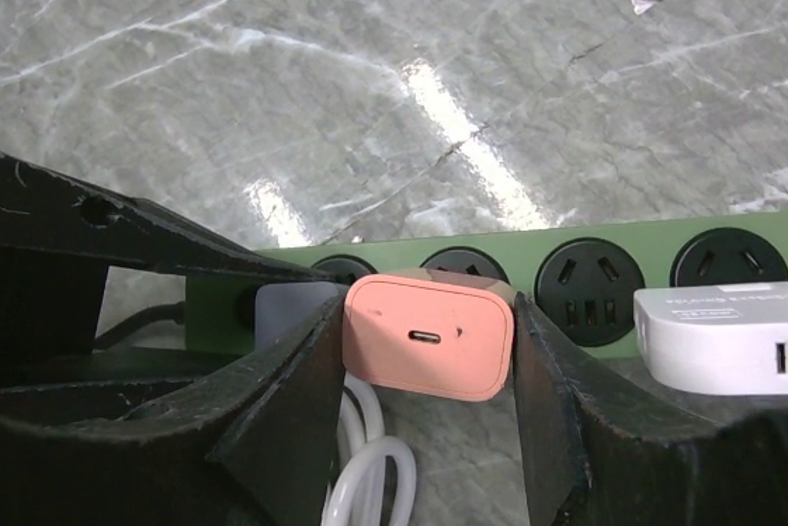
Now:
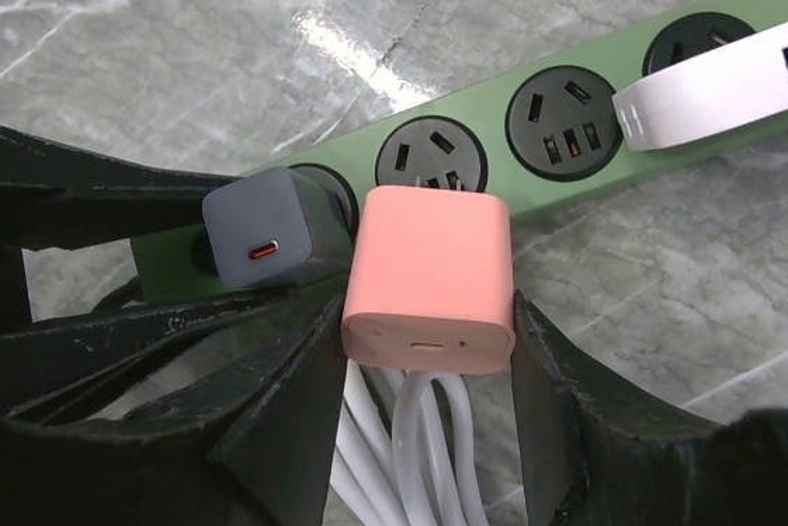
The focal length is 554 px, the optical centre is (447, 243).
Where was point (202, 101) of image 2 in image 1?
[279, 148]
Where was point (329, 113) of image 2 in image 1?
[378, 191]
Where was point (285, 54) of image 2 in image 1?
[359, 130]
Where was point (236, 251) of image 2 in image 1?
moved
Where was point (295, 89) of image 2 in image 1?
[357, 162]
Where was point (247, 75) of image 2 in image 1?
[322, 138]
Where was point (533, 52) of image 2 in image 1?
[567, 194]
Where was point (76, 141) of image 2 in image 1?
[168, 148]
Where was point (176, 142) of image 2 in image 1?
[246, 175]
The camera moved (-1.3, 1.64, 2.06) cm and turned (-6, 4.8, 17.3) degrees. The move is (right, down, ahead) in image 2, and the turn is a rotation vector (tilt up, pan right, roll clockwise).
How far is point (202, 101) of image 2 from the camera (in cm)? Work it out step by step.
Match in image 1: (279, 148)
Lens distortion: small
Corrected for the turn = (279, 148) rotated by (6, -4.8, -17.3) degrees = (193, 149)
Disparity in y = 149 - 101 = 48 px
Pixels from centre = 149 - 243 = -94 px
Depth = (focal length · move down - pixels from centre · move ahead) / disparity = (554 · 1.64 - (-94) · 2.06) / 48 = (908.56 - (-193.64)) / 48 = 1102.2 / 48 = 23.0 cm
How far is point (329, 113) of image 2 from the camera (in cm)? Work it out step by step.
Match in image 1: (378, 191)
Lens distortion: small
Corrected for the turn = (378, 191) rotated by (6, -4.8, -17.3) degrees = (308, 162)
Disparity in y = 162 - 113 = 49 px
Pixels from centre = 162 - 243 = -81 px
Depth = (focal length · move down - pixels from centre · move ahead) / disparity = (554 · 1.64 - (-81) · 2.06) / 49 = (908.56 - (-166.86)) / 49 = 1075.42 / 49 = 21.9 cm
